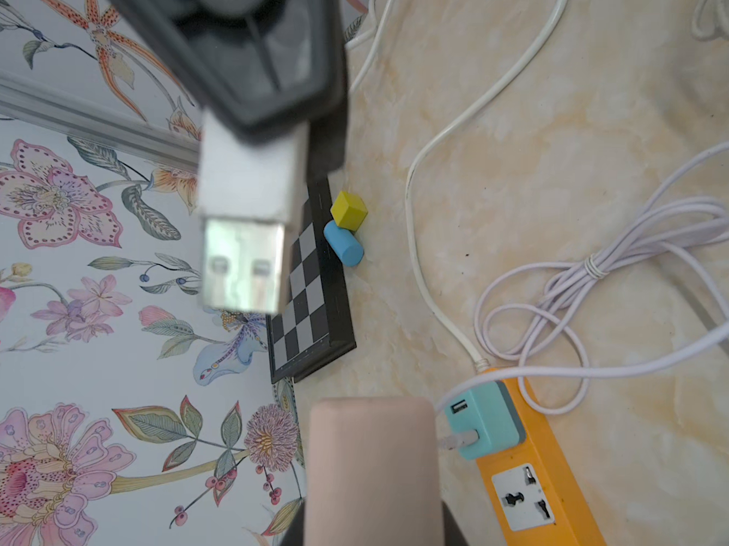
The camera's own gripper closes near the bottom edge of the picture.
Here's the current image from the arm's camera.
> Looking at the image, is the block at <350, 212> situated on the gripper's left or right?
Hmm, left.
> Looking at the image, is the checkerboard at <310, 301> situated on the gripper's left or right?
Hmm, left.
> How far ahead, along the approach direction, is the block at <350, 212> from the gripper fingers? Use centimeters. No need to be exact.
Looks like 38 centimeters.
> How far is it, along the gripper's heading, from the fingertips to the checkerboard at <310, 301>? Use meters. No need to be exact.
About 0.36 meters, forward only.
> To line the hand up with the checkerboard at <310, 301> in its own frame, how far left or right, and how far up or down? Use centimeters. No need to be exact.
Move the gripper 8 centimeters left and 11 centimeters down.
